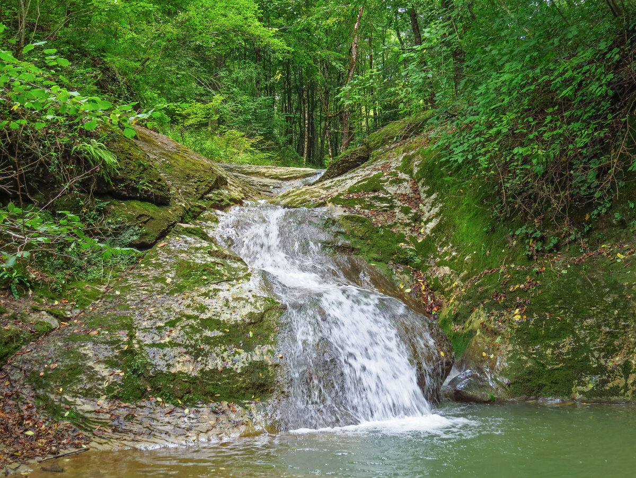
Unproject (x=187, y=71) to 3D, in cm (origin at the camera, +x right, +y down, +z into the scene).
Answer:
(-377, -481, 1045)

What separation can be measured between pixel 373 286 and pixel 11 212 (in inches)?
216

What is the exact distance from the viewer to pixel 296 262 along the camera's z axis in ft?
23.8

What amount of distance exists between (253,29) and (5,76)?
1129 cm

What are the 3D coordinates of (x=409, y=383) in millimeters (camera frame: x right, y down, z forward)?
(1240, 1956, 4918)

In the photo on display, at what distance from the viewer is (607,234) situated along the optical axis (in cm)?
519

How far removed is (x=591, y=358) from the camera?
471cm

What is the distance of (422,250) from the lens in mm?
7555

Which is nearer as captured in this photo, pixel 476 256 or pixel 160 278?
pixel 160 278

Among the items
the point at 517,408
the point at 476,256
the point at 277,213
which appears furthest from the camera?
the point at 277,213

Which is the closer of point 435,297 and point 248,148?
point 435,297

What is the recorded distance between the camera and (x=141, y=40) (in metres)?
8.46

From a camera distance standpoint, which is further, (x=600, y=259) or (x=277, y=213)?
(x=277, y=213)

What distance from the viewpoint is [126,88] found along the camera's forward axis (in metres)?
8.48

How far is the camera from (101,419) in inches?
142

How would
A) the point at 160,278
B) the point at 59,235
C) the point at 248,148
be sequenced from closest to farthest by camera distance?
the point at 59,235, the point at 160,278, the point at 248,148

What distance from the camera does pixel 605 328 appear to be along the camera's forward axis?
475cm

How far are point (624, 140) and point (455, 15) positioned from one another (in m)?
3.01

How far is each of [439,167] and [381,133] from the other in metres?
3.62

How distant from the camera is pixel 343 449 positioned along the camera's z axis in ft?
11.5

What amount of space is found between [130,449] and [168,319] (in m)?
1.58

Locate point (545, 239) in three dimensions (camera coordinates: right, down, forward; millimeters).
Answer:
(3594, 0, 5723)

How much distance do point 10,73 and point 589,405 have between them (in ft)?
21.3
